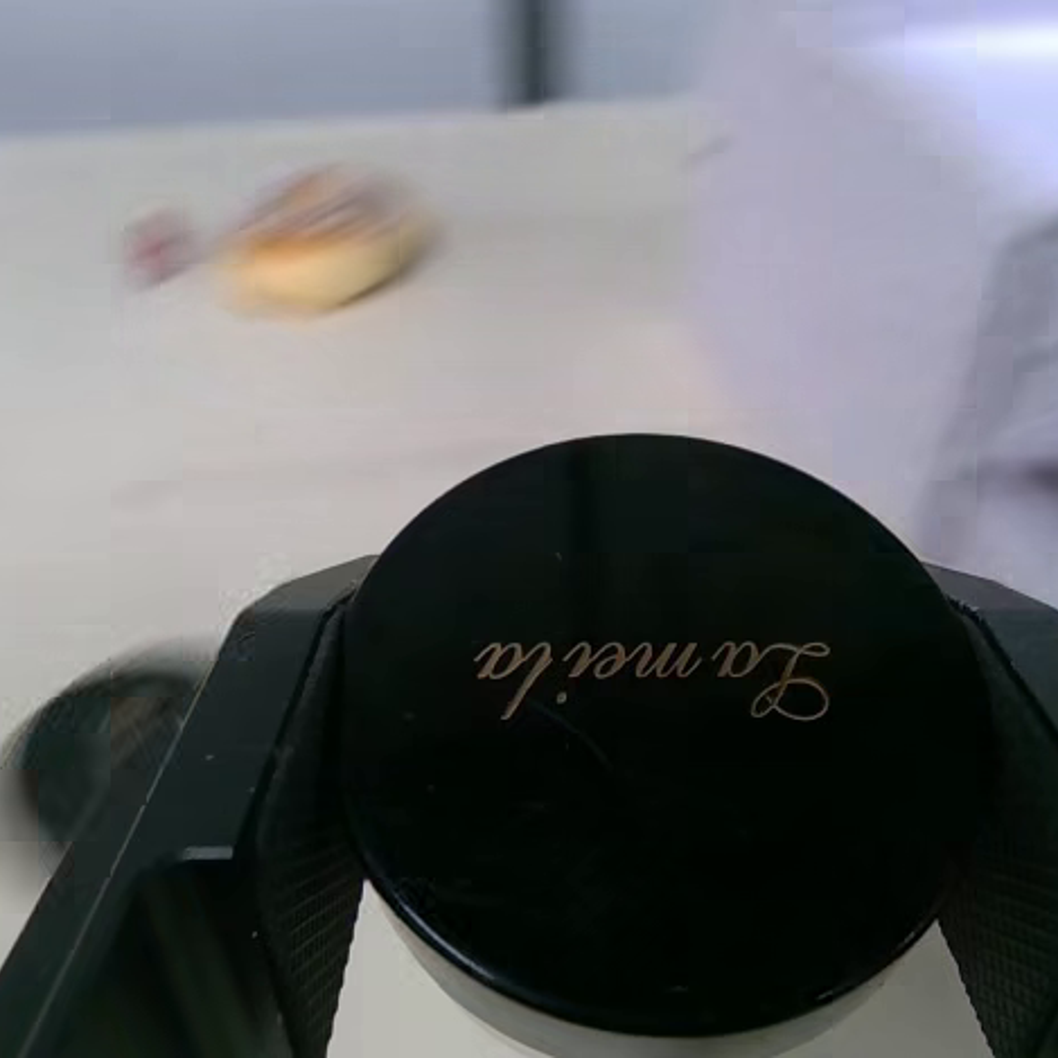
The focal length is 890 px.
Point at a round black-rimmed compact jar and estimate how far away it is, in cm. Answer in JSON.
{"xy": [666, 720], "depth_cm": 6.8}
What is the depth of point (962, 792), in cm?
6.6
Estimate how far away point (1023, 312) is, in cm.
16.8
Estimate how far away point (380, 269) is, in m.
0.392
